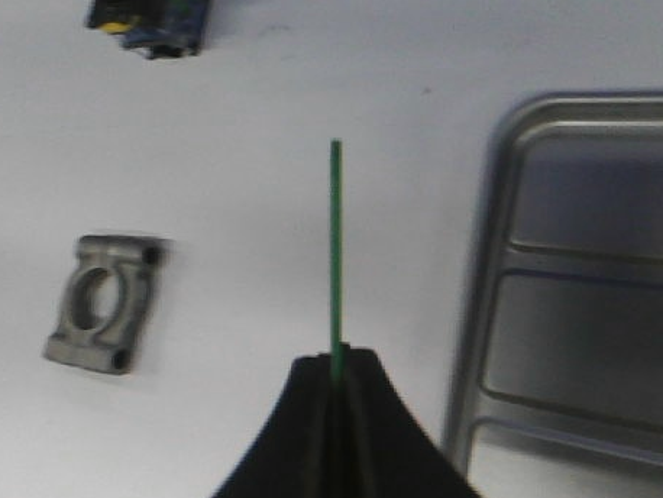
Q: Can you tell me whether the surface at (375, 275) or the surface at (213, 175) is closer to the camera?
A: The surface at (375, 275).
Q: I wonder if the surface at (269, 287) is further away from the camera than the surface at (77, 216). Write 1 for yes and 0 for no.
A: 0
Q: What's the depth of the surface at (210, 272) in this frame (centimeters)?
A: 26.9 centimeters.
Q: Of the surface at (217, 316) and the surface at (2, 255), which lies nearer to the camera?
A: The surface at (217, 316).
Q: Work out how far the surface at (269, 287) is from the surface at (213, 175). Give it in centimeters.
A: 5.5 centimeters.
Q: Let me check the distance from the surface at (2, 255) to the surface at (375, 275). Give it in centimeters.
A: 18.8 centimeters.
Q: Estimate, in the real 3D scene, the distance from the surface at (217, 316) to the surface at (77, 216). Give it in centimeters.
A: 9.3 centimeters.
